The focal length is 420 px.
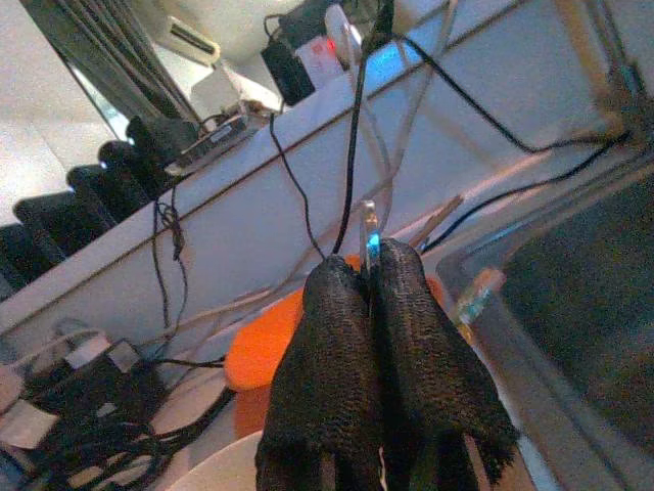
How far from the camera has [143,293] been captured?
0.563m

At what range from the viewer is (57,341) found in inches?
22.10

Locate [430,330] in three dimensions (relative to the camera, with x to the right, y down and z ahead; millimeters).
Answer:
(16, 13, 66)

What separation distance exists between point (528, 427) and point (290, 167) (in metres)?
0.373

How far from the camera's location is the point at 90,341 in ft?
1.703

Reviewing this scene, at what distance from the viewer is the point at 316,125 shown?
467 mm

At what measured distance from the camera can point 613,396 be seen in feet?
1.255

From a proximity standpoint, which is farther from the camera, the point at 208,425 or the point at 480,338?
the point at 208,425

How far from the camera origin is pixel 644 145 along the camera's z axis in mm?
424

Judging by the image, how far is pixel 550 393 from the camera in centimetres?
23.0

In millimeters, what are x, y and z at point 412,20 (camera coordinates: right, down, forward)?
(86, -236, 421)

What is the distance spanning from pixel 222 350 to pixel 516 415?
1.338ft

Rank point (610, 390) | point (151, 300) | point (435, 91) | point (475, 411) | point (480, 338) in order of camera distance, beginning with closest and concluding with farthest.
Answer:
point (475, 411) → point (480, 338) → point (610, 390) → point (435, 91) → point (151, 300)

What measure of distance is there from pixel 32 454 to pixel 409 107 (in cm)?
58.1

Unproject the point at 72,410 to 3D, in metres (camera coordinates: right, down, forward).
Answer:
(-0.299, 0.188, 0.478)

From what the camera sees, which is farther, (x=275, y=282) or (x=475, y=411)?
(x=275, y=282)

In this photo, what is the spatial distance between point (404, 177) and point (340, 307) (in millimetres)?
443

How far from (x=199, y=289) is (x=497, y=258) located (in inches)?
14.71

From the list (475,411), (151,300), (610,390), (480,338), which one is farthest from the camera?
(151,300)

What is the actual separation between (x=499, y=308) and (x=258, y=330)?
232mm

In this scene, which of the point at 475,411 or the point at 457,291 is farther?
the point at 457,291

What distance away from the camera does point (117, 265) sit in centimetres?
55.3

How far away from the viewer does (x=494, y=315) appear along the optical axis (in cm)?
32.5
